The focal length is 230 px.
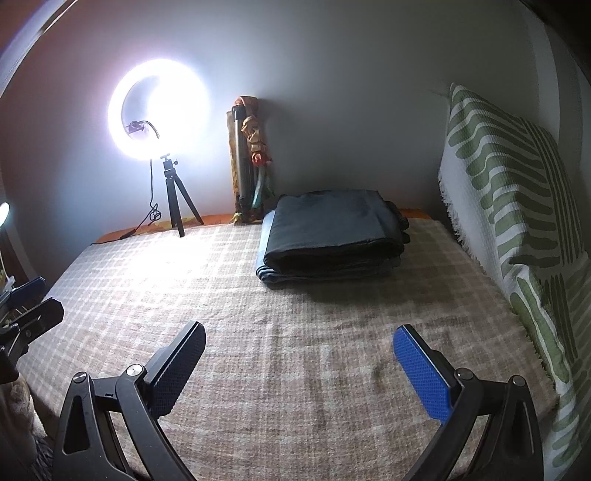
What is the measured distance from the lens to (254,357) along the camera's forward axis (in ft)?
0.87

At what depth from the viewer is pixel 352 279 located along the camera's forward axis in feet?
1.24

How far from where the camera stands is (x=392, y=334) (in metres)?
0.28

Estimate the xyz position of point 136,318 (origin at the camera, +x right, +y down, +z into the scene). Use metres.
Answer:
(-0.280, 0.111, 0.316)

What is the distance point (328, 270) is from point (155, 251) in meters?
0.42

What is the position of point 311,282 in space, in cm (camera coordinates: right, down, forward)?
(2.4, 4.6, 37.7)

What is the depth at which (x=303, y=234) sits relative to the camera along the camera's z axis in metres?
0.38

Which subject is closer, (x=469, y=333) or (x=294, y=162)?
(x=469, y=333)

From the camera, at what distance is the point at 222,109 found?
456 millimetres

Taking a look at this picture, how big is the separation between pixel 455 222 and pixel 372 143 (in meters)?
0.30

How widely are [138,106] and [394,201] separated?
0.76 meters

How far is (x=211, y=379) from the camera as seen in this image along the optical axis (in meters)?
0.23

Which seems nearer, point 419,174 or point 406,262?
point 406,262

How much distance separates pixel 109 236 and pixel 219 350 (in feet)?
2.18

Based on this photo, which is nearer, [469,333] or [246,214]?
[469,333]

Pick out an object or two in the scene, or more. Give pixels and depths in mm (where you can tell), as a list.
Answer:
- green-striped pillow (510,191)
- bedspread (295,370): 247 mm

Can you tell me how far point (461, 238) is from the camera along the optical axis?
457 mm

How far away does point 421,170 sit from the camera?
562 millimetres
